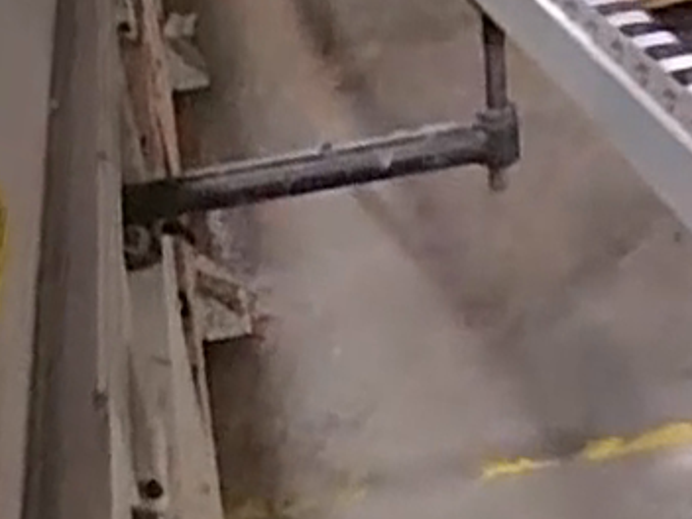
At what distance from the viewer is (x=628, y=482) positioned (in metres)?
2.138

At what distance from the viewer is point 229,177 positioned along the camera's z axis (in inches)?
63.99

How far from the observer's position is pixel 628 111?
1.134 m

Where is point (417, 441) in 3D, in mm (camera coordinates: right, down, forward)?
(119, 302, 2321)

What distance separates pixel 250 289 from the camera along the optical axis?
2.747 m

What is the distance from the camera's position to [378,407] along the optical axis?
2.415 meters

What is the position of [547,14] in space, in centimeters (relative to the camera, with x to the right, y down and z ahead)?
(18.5, -22.4, 130.8)

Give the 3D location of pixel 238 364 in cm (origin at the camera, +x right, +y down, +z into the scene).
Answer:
(-19.3, 19.0, 251.5)

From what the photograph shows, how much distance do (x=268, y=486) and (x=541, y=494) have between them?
0.432 meters

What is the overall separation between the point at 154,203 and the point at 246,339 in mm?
1024

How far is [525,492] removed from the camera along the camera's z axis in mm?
2167

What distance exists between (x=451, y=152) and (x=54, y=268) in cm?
92.9

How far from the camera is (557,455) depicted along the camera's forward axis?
2216 millimetres

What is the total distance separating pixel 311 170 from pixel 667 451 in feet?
2.887

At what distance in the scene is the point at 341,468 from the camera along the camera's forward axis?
7.416ft

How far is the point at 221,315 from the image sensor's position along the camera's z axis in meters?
2.606
